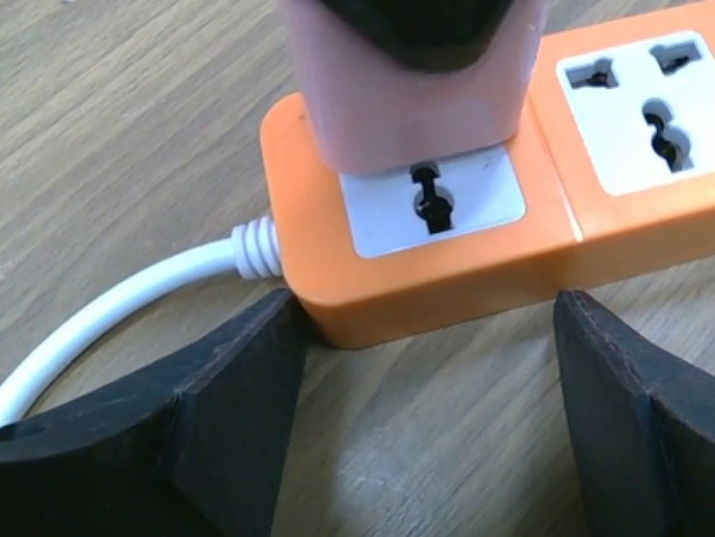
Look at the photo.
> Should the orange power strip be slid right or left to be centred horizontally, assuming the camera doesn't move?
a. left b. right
a
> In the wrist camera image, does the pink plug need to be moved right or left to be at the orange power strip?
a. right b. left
a
